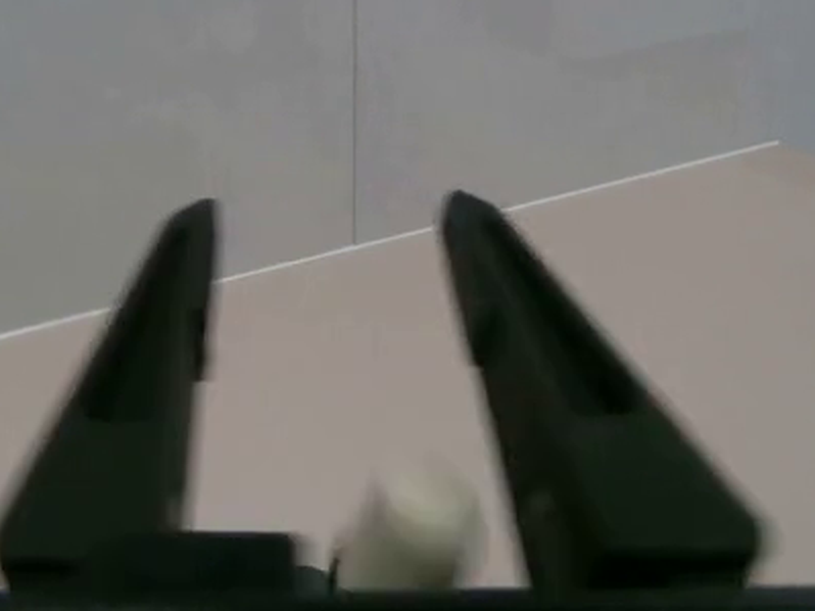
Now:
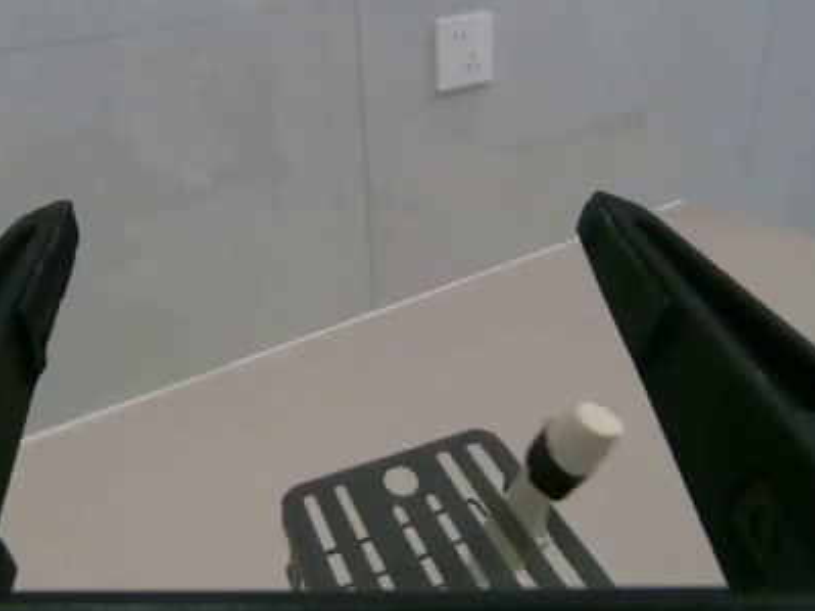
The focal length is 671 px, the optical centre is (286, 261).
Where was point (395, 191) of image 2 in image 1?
[394, 96]
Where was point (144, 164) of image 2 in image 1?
[38, 26]
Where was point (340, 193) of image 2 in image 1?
[318, 91]
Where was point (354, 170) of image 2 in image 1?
[339, 63]
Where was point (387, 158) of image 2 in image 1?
[386, 51]
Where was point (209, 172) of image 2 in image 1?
[134, 47]
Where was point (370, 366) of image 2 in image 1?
[331, 317]
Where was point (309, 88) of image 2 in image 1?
out of view
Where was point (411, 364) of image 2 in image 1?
[382, 320]
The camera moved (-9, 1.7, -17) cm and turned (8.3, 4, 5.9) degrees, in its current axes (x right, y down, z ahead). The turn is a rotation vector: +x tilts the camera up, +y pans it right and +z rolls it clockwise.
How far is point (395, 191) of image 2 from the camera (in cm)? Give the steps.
In image 1: (394, 96)
Lens distortion: small
Without the rotation = (394, 96) rotated by (-8.3, -4, -5.9) degrees = (332, 190)
Parallax in x = 332 - 395 = -63 px
Pixels from centre = 332 - 286 = 46 px
Depth = (focal length × move right - pixels from centre × move ahead) / parallax = (671 × (-9) - 46 × (-17)) / (-63) = (-6039 - (-782)) / (-63) = -5257 / (-63) = 83.4 cm
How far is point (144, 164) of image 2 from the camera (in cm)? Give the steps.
In image 1: (38, 26)
Lens distortion: small
Without the rotation = (38, 26) rotated by (-8.3, -4, -5.9) degrees = (-24, 154)
Parallax in x = -24 - 144 = -168 px
Pixels from centre = -24 - 286 = -310 px
Depth = (focal length × move right - pixels from centre × move ahead) / parallax = (671 × (-9) - (-310) × (-17)) / (-168) = (-6039 - 5270) / (-168) = -11309 / (-168) = 67.3 cm
